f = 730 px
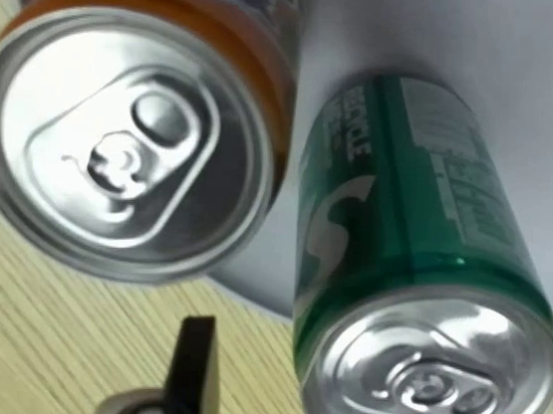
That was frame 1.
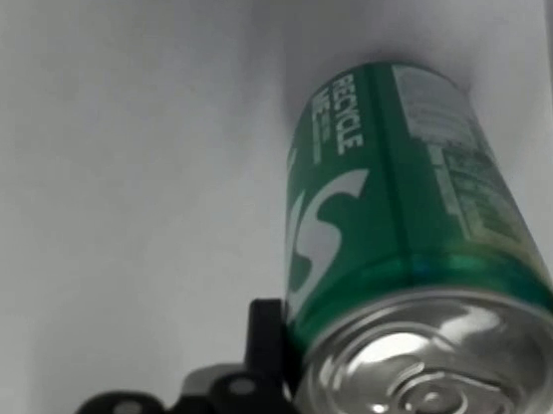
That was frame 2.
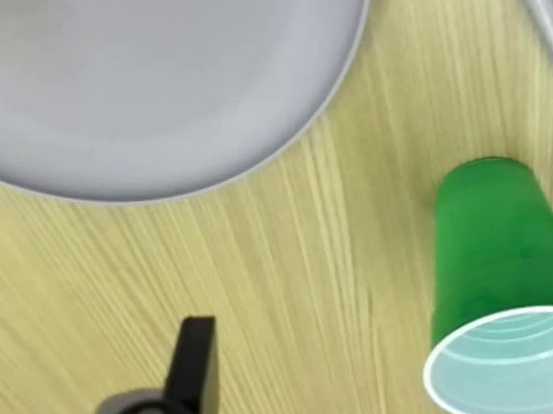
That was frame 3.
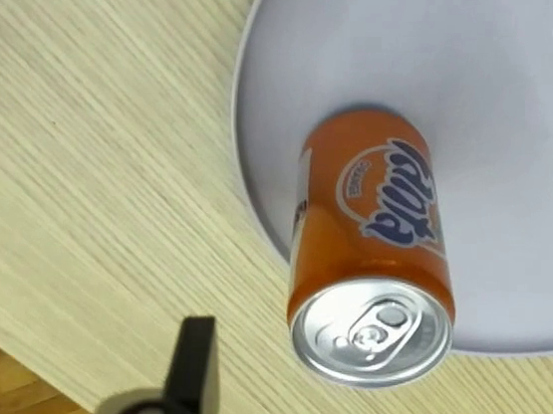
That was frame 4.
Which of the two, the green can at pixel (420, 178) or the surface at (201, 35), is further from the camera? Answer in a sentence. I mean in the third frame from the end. The surface at (201, 35) is further away.
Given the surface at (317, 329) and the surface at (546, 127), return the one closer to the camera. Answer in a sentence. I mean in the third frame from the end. It looks like the surface at (317, 329) is nearer.
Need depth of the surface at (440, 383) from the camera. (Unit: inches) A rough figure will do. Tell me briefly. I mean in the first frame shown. Approximately 6 inches.
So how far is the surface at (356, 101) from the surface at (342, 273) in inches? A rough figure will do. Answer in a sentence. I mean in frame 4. The distance is about 4 inches.
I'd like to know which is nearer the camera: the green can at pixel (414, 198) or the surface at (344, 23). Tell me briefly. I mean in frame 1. The green can at pixel (414, 198), it seems.
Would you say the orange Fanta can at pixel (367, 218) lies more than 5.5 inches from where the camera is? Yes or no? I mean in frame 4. Yes
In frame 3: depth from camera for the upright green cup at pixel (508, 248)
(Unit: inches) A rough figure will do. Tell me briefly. Roughly 13 inches.
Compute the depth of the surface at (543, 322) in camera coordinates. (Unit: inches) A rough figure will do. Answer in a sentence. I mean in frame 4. I'd estimate 14 inches.
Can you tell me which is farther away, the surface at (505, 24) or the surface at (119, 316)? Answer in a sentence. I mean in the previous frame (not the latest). The surface at (119, 316) is the farther one.
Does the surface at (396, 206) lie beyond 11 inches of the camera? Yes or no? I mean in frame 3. Yes
